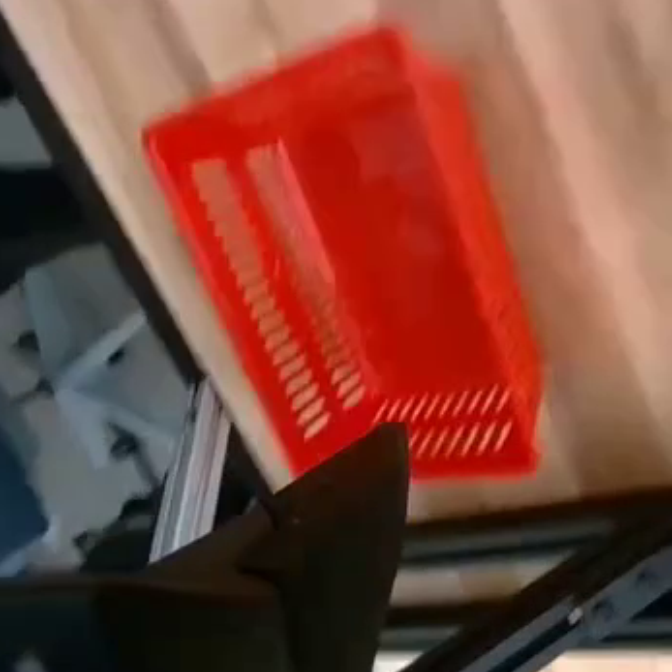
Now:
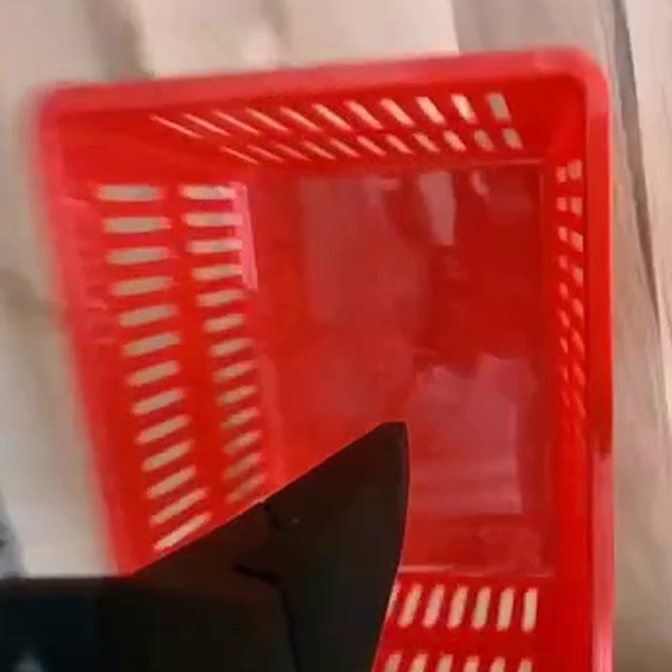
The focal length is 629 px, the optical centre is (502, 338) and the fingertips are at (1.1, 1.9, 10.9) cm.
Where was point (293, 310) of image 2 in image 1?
[322, 218]
